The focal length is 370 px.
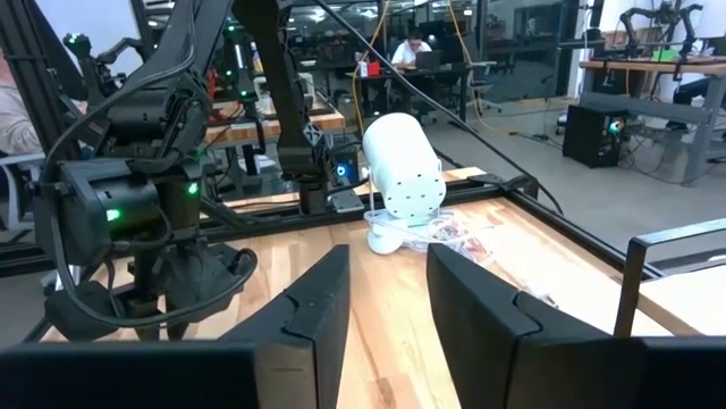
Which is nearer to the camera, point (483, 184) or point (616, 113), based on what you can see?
point (483, 184)

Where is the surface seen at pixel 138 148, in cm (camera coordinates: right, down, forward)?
(-18.3, -4.4, 30.5)

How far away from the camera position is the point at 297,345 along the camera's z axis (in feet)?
0.18

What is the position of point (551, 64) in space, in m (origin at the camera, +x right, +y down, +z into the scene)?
(2.332, -1.671, 4.496)

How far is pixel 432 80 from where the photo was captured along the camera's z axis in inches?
170.81

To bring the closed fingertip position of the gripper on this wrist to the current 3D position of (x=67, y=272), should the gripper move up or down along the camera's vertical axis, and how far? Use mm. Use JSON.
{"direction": "down", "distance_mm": 31}

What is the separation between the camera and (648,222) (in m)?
2.21

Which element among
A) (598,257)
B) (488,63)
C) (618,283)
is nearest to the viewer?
(618,283)

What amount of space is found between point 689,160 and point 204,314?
355.5 cm

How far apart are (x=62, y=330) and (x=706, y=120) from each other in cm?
352.0

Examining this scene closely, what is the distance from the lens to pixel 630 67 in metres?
2.83

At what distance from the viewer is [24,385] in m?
0.04

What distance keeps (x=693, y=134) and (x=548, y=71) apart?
204.6 centimetres

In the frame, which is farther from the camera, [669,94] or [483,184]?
[669,94]

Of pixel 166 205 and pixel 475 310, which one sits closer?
pixel 475 310

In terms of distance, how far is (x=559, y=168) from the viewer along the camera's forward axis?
3137 mm

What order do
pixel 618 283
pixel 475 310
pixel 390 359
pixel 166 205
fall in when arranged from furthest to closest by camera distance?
pixel 618 283, pixel 390 359, pixel 166 205, pixel 475 310

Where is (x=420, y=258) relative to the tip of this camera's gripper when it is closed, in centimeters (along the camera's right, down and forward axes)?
(7.7, 6.4, 43.5)

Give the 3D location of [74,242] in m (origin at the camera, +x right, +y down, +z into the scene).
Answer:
(-0.198, 0.028, 0.255)

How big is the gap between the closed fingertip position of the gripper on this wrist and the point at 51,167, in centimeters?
27.4

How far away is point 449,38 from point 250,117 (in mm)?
3256

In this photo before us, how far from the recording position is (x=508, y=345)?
0.06m

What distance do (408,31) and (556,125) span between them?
193.4 cm

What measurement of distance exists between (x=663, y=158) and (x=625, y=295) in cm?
357.8

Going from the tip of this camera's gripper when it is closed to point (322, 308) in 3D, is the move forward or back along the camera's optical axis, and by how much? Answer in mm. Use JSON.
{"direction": "back", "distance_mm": 40}

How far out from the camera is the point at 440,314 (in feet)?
0.31

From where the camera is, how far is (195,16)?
349mm
